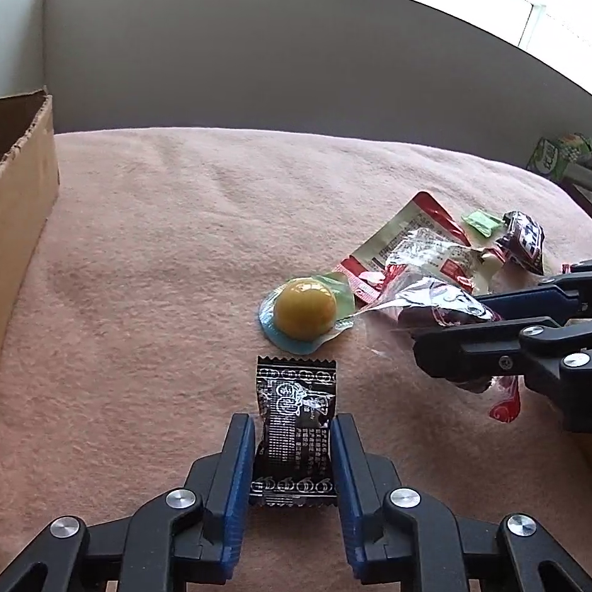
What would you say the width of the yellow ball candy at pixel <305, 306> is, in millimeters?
25mm

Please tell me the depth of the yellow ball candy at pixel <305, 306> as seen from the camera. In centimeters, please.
15cm

